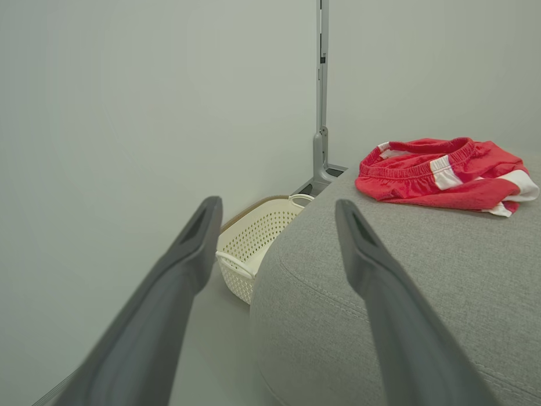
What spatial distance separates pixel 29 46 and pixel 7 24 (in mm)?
33

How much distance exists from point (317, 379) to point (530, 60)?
909 mm

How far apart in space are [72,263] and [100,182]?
0.477ft

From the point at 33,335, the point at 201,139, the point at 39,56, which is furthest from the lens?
the point at 201,139

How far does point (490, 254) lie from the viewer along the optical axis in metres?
0.291

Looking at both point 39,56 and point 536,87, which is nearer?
point 39,56

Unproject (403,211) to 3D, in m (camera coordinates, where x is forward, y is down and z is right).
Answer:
(0.368, 0.011, 0.172)

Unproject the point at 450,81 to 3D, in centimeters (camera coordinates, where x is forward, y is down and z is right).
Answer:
(81.4, -35.7, 53.1)

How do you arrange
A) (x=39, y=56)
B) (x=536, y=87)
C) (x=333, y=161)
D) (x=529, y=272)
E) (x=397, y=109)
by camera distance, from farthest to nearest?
(x=333, y=161) → (x=397, y=109) → (x=536, y=87) → (x=39, y=56) → (x=529, y=272)

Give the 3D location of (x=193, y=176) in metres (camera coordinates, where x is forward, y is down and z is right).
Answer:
(0.625, -0.059, -0.171)

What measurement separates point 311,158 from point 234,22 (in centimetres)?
54.2

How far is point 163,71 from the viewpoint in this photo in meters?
0.513

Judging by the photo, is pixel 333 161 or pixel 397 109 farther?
pixel 333 161

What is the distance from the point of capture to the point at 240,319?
62.7cm

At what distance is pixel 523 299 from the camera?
0.250 metres

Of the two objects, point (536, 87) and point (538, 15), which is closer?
point (538, 15)

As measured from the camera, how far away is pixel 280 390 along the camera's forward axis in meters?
0.378

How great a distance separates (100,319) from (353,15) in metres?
1.073

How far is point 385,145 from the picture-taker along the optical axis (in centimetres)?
49.2

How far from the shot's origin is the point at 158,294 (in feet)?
0.224

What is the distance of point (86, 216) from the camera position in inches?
18.63

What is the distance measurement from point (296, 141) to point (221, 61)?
391 mm

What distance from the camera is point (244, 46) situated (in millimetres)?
649
